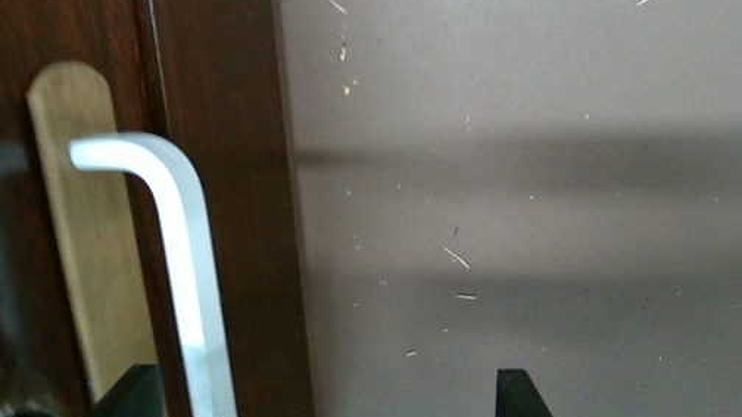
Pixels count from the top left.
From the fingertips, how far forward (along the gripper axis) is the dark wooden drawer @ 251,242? About 104 millimetres along the axis.
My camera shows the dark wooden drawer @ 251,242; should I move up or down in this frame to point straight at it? Up in the wrist-cam view.
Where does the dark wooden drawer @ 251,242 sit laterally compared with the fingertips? It's 40 millimetres to the left.
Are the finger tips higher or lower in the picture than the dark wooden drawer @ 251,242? In the picture, the finger tips appear lower than the dark wooden drawer @ 251,242.
